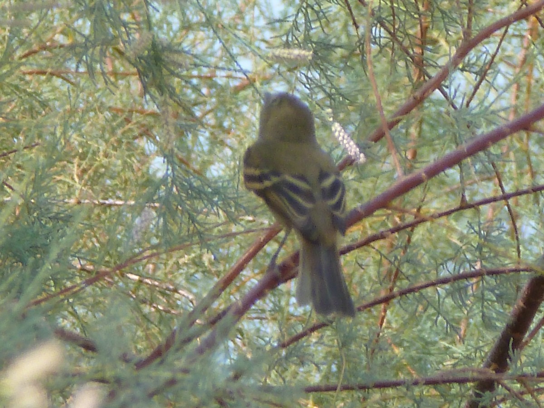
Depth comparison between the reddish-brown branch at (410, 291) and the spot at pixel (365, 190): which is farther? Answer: That would be the spot at pixel (365, 190).
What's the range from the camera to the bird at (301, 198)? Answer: Somewhere near 0.668 m.
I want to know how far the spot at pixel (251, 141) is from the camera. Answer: Somewhere near 0.711 m.
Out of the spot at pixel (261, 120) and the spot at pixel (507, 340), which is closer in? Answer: That's the spot at pixel (507, 340).
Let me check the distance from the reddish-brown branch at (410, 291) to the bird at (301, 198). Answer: Close to 0.152 m.
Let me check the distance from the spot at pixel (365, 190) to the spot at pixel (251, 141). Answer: Approximately 0.090 m.
